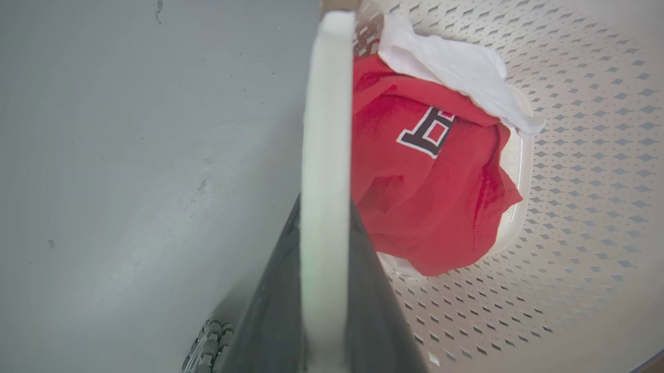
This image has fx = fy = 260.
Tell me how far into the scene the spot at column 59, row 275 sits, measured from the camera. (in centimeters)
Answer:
36.5
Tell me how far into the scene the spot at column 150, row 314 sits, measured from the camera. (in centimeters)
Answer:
39.5
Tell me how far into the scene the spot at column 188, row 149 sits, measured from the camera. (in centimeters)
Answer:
39.8
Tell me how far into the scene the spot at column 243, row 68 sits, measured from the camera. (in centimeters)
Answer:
39.6
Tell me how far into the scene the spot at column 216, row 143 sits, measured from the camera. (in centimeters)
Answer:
40.5
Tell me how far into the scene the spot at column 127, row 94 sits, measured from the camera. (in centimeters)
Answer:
37.7
